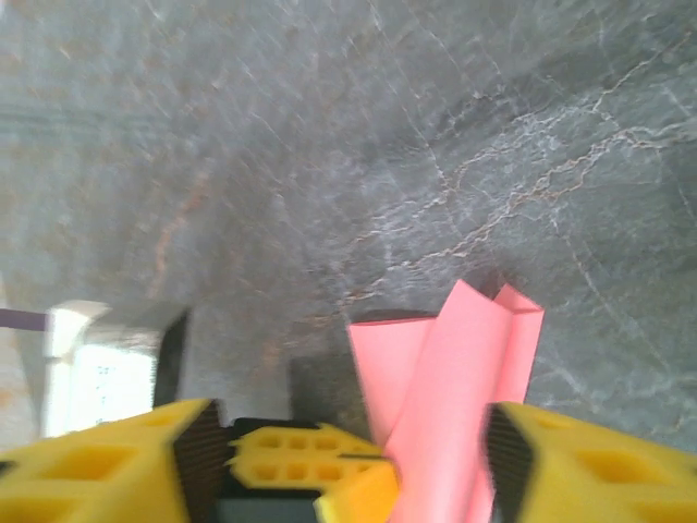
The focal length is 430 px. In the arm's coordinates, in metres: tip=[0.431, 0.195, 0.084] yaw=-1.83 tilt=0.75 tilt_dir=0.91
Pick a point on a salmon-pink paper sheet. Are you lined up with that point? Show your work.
Salmon-pink paper sheet: at (431, 373)
Spot straight below the gripper: (471, 342)
Gap right in the picture ≈ -0.014 m
Gap up in the picture ≈ -0.016 m
Picture right, in the arm's axes = (cos(yaw), sin(yaw)) = (cos(-1.83), sin(-1.83)) = (-0.256, -0.967)
Picture up, in the arm's axes = (-sin(yaw), cos(yaw)) = (0.967, -0.256)
Move = gap right · picture right + gap up · picture up = -0.014 · (-0.256, -0.967) + (-0.016) · (0.967, -0.256) = (-0.012, 0.018) m
Goal = tip + move = (0.431, 0.195) + (-0.012, 0.018) = (0.419, 0.213) m
Distance to move = √((-0.012)² + 0.018²) = 0.022 m
Lined up (within 0.02 m)? 0.022 ≥ 0.02, so no
